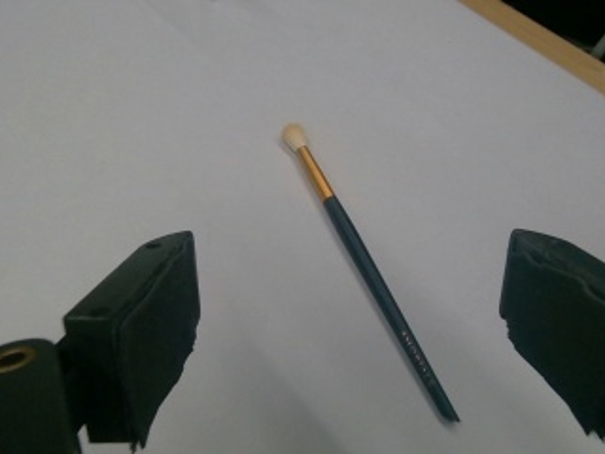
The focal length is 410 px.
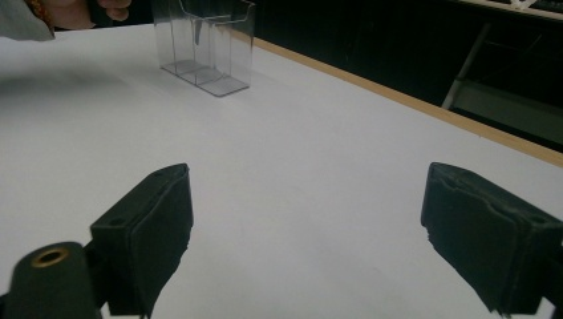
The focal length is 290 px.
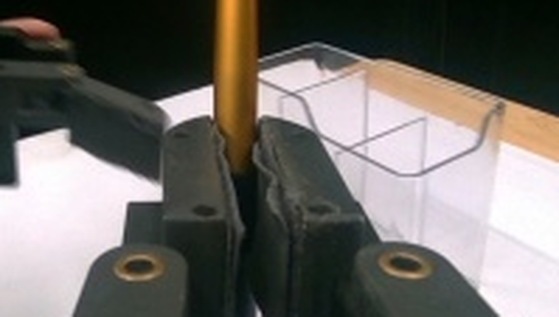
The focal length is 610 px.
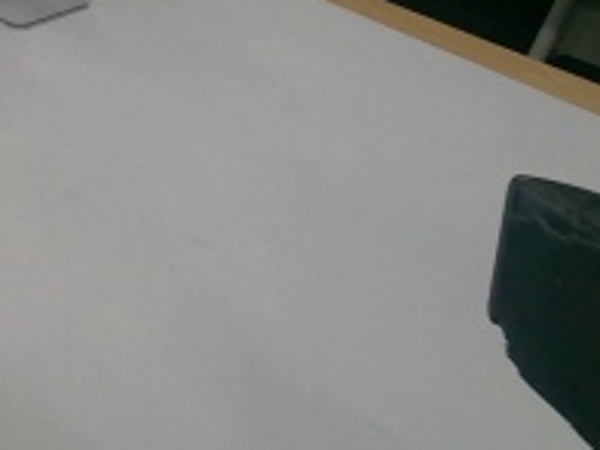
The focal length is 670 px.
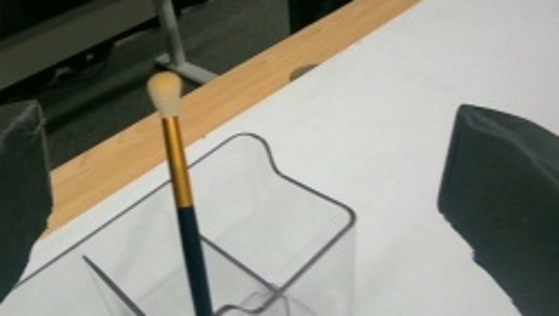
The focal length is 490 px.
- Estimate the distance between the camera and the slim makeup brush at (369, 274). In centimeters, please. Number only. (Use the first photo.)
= 18.1
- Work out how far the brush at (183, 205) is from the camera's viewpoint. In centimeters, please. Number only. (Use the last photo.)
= 18.3
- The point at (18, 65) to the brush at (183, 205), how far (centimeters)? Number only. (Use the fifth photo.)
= 163.6
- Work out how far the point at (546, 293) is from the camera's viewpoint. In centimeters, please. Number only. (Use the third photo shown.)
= 32.6
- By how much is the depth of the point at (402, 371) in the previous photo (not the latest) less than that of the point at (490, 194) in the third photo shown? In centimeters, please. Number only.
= 7.3
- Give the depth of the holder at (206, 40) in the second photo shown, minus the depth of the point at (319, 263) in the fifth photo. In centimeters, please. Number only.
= 14.8
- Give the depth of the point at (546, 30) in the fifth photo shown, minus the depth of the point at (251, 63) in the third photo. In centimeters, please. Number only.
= 35.3
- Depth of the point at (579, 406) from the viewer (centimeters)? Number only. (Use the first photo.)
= 7.2
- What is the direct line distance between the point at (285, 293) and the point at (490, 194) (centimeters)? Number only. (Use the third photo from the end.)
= 23.5
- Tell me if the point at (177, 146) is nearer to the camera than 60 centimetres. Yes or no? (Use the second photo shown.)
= yes
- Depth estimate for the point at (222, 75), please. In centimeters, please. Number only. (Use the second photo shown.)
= 35.0
